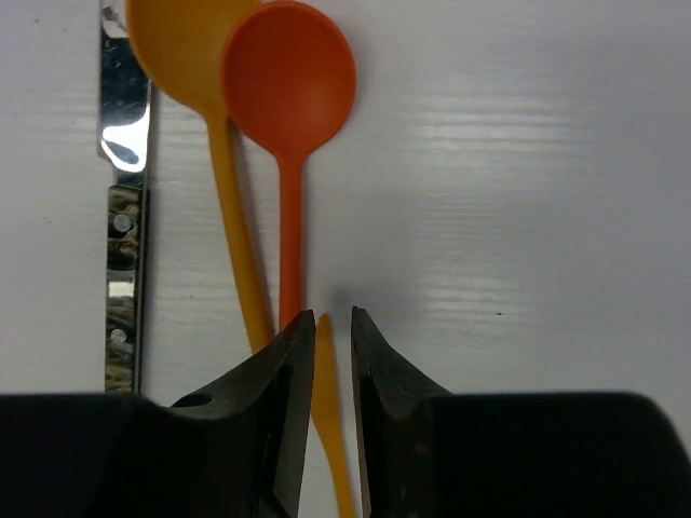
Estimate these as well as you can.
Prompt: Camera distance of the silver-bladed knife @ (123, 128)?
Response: 150 mm

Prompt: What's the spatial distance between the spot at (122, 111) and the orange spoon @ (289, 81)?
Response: 61 mm

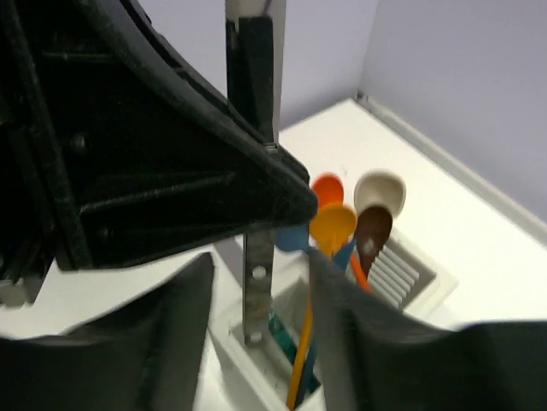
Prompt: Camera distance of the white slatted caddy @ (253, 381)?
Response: 260 mm

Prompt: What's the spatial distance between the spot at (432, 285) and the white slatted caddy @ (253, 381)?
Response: 166 mm

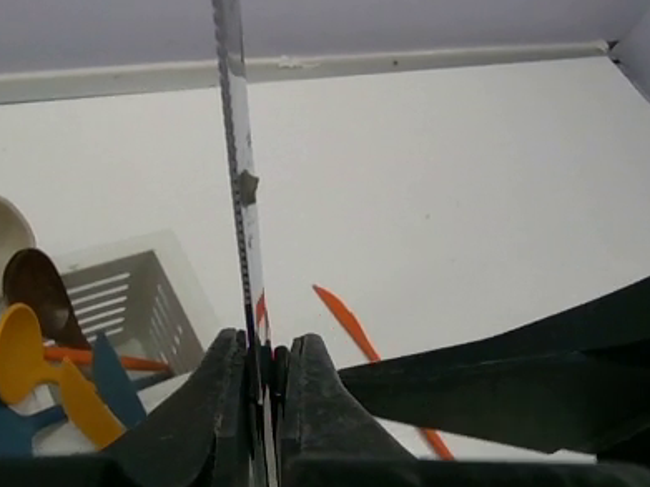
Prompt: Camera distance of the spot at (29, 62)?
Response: 576 mm

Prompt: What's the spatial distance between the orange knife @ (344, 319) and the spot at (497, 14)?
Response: 492 mm

